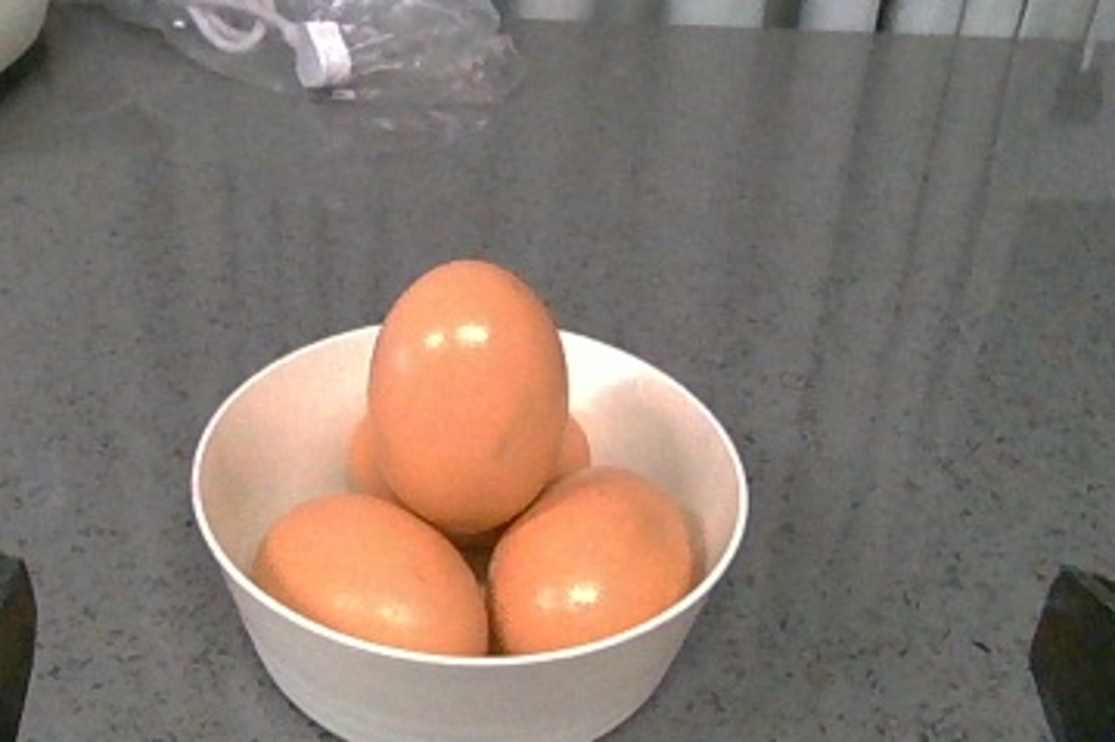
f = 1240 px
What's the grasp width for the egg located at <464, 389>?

About 4.2 cm.

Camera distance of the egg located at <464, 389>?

About 24.9 cm.

